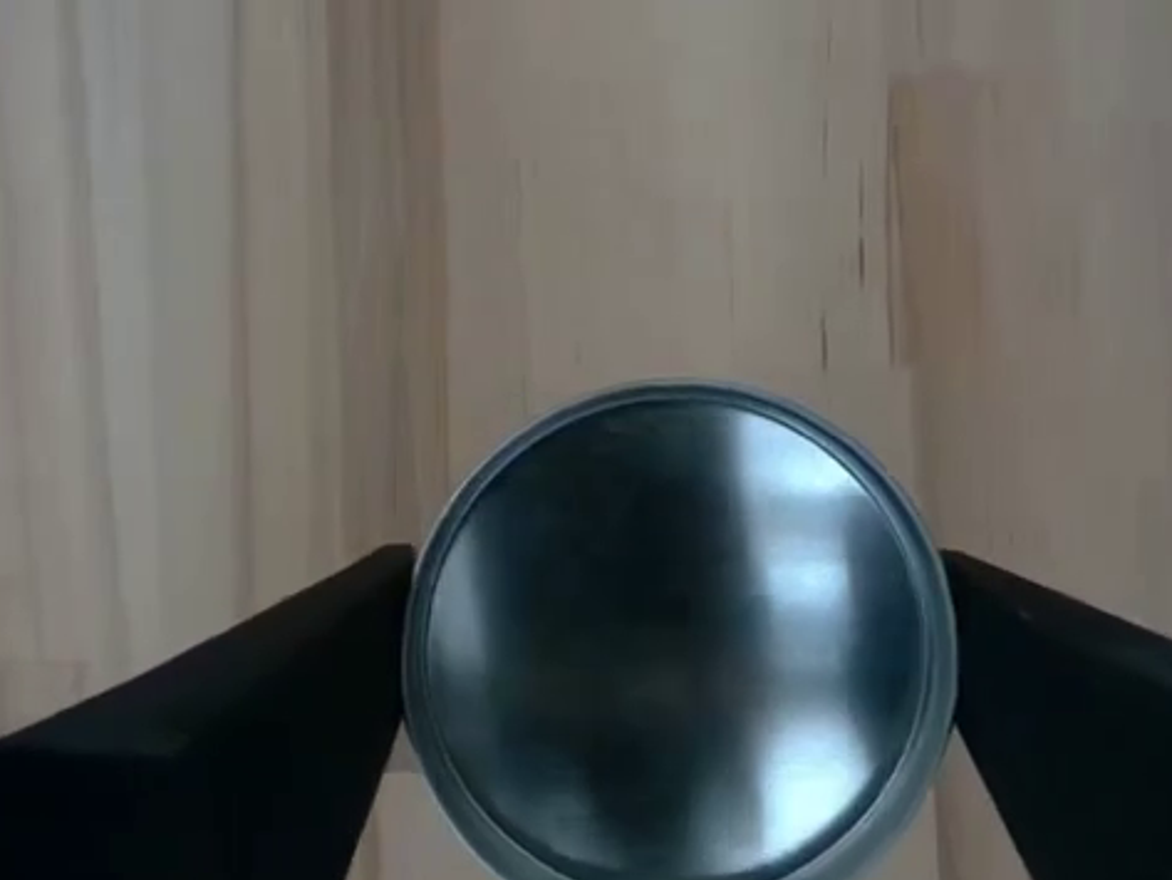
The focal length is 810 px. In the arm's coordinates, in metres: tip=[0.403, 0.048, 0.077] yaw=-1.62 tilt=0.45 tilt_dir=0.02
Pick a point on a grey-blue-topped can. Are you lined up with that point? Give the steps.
Grey-blue-topped can: at (685, 630)
Spot straight below the gripper: (689, 593)
Error right in the picture ≈ -0.001 m
Error up in the picture ≈ -0.003 m
Picture right, in the arm's axes = (cos(yaw), sin(yaw)) = (cos(-1.62), sin(-1.62)) = (-0.049, -0.999)
Picture up, in the arm's axes = (-sin(yaw), cos(yaw)) = (0.999, -0.049)
Move = error right × picture right + error up × picture up = -0.001 × (-0.049, -0.999) + (-0.003) × (0.999, -0.049) = (-0.003, 0.001) m
Goal = tip + move = (0.403, 0.048) + (-0.003, 0.001) = (0.400, 0.049) m
Length of the move = √((-0.003)² + 0.001²) = 0.003 m
Lined up (within 0.02 m)? 0.003 < 0.02, so yes
